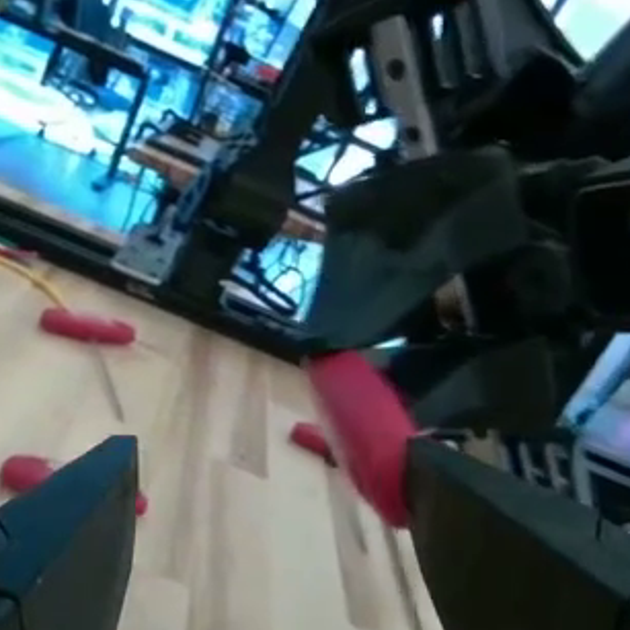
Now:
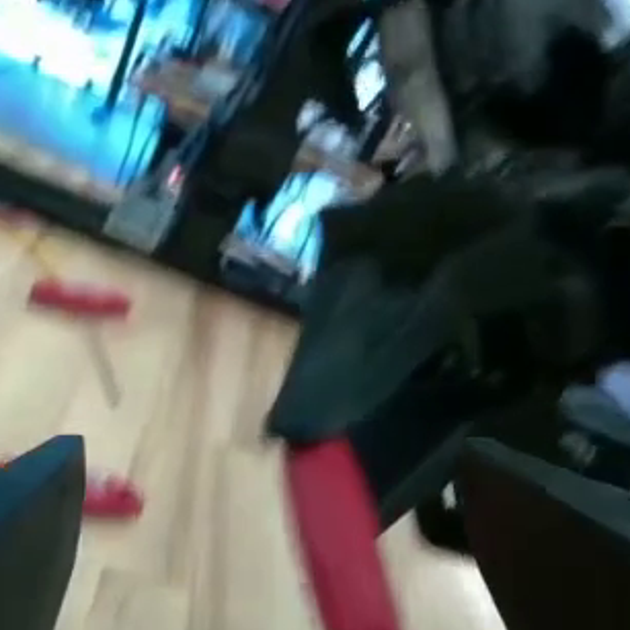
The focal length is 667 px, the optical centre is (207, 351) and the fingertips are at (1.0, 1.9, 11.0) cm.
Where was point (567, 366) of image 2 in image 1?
[552, 316]
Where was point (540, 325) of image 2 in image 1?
[524, 279]
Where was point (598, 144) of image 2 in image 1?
[566, 150]
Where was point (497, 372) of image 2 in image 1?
[488, 334]
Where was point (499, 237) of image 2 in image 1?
[488, 190]
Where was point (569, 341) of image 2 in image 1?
[551, 295]
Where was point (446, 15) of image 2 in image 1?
[426, 31]
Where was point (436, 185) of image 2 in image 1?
[430, 160]
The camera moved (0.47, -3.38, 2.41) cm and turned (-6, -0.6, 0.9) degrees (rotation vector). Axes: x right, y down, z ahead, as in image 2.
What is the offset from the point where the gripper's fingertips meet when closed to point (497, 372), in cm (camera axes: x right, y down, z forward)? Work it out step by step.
Match in image 1: (488, 334)
Lens distortion: small
With the camera's turn undone = (488, 334) rotated by (6, 0.6, -0.9) degrees = (498, 259)
Shift in y = 259 - 372 = -113 px
Pixels from centre = 259 - 351 = -92 px
Depth = (focal length · move down - pixels from centre · move ahead) / shift = (667 · (-3.38) - (-92) · 2.41) / (-113) = (-2254.46 - (-221.72)) / (-113) = -2032.74 / (-113) = 18.0 cm
Right of the camera = (x - centre x) · depth / focal length = (497 - 207) · 18.0 / 667 = 7.8 cm
Down from the camera = (y - centre y) · depth / focal length = (372 - 351) · 18.0 / 667 = 0.6 cm
From the fingertips = (right, down, depth) - fingertips = (7.8, 0.6, 18.0) - (1.0, 1.9, 11.0) = (6.8, -1.3, 7.0) cm
Between the fingers? no
